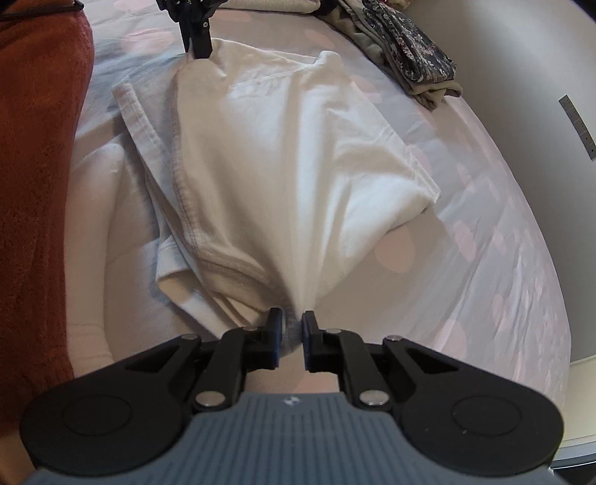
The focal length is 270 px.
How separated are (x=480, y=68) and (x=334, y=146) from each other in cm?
181.8

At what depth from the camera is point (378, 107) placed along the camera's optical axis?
0.413m

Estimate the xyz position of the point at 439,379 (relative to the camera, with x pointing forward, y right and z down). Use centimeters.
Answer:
(5.9, 3.7, 3.5)

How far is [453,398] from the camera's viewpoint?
52 mm

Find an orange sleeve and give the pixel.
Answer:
(37, 186)

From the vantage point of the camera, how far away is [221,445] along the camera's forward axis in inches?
1.65

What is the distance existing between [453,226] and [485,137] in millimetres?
685

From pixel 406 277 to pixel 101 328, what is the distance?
0.924 feet

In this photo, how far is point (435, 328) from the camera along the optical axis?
27.7cm

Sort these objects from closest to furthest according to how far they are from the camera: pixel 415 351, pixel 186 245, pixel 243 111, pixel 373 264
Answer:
pixel 415 351 < pixel 186 245 < pixel 243 111 < pixel 373 264

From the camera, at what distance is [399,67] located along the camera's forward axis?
47.7cm

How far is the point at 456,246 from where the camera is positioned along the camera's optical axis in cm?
36.4

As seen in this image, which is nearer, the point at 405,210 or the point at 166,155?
the point at 166,155

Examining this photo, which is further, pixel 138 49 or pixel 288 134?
pixel 138 49

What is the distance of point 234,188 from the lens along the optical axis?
0.164m

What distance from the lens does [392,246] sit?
11.34 inches

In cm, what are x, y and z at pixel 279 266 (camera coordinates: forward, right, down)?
(15.3, -1.0, 1.3)

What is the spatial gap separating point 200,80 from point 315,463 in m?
0.238
